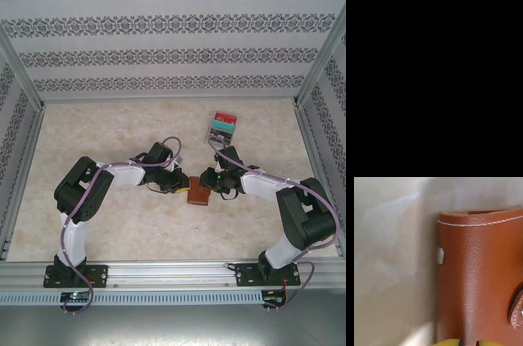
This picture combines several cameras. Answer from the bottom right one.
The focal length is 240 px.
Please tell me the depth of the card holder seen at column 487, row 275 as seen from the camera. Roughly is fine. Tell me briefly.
9 centimetres.
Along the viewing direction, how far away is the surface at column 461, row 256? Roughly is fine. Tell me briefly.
8 centimetres or so.
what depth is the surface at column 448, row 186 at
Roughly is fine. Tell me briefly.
About 9 centimetres.
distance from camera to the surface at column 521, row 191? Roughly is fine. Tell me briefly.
About 13 centimetres from the camera.
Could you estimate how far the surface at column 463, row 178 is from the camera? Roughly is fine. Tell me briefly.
It's about 9 centimetres away.
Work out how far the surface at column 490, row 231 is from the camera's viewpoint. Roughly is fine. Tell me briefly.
Looks like 9 centimetres.
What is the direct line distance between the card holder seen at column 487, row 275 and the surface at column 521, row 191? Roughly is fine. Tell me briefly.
It comes to 6 centimetres.
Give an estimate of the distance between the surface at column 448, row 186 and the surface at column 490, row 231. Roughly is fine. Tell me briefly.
I get 2 centimetres.
